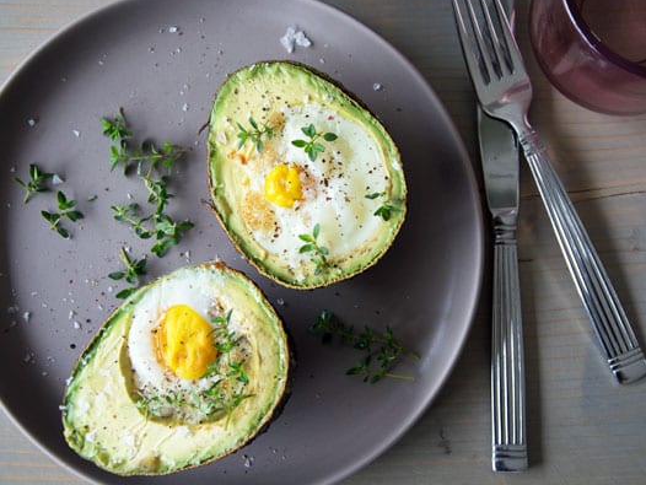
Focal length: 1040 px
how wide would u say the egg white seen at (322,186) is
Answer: 62 millimetres
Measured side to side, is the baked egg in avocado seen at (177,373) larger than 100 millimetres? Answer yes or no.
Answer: no
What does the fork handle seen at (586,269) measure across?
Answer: 15 millimetres
